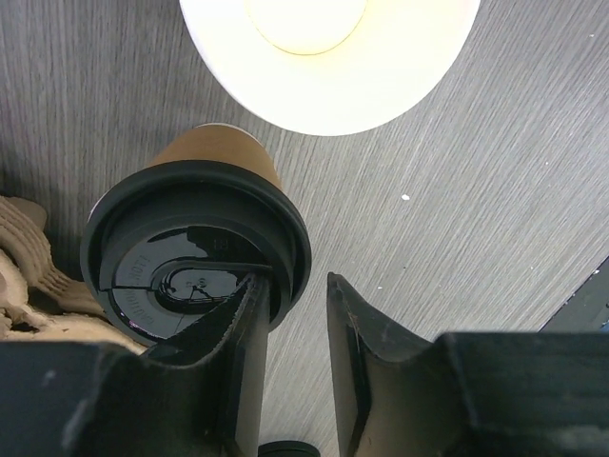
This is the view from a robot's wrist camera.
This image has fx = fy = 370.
In terms of distance to the camera, which is greater: the black sip lid near (195, 249) or the grey table near (477, 189)?
Answer:
The grey table
Figure out the depth difference between the surface at (585, 297) and the closer surface at (133, 282)
In inches, please.
Answer:
About 7.5 in
What is the distance between the camera and the surface at (174, 271)? In inches, please.
Answer:
About 5.4 in
Who is nearer to the camera, the surface at (452, 25) or the surface at (481, 211)?
Answer:
The surface at (452, 25)
